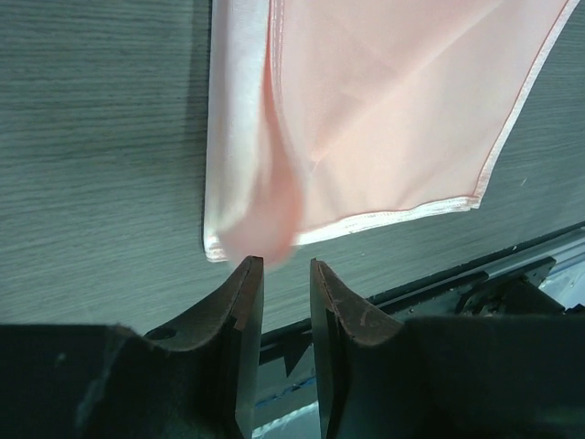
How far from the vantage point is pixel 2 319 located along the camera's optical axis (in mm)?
169

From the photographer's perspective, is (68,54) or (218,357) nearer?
(218,357)

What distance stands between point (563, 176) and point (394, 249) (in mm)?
240

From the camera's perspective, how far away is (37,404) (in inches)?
1.16

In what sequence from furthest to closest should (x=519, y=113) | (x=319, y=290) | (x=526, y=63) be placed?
(x=519, y=113) → (x=526, y=63) → (x=319, y=290)

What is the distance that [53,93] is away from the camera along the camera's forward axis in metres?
0.130

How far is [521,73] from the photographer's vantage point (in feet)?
0.826

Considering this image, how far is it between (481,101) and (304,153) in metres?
0.143

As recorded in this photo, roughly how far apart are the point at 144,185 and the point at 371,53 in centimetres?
13.1

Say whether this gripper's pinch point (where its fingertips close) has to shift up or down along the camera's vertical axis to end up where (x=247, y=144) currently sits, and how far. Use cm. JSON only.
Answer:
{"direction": "up", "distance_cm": 5.7}

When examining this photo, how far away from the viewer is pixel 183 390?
0.052m

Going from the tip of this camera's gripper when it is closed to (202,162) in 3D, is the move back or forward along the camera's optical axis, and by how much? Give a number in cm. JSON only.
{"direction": "forward", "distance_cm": 2.5}

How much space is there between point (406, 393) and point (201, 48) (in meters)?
0.148

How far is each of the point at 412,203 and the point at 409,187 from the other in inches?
0.70

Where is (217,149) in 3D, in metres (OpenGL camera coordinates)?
(-0.037, 0.035, -0.174)

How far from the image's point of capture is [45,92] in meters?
0.129

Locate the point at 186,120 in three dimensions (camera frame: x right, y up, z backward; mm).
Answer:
(-47, 45, -159)

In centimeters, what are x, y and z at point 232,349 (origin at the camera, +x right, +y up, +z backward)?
(-1.3, -2.7, -7.5)

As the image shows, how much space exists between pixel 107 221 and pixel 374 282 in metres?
0.226

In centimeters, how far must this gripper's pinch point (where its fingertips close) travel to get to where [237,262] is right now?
8.0

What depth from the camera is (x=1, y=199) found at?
141mm

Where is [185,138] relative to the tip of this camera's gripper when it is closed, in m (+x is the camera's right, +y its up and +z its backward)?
(-0.046, 0.056, -0.014)

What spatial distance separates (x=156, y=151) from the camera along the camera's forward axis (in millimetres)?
160

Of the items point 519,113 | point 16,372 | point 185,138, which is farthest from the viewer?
point 519,113

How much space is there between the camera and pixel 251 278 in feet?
0.385

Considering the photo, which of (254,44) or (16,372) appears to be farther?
(254,44)
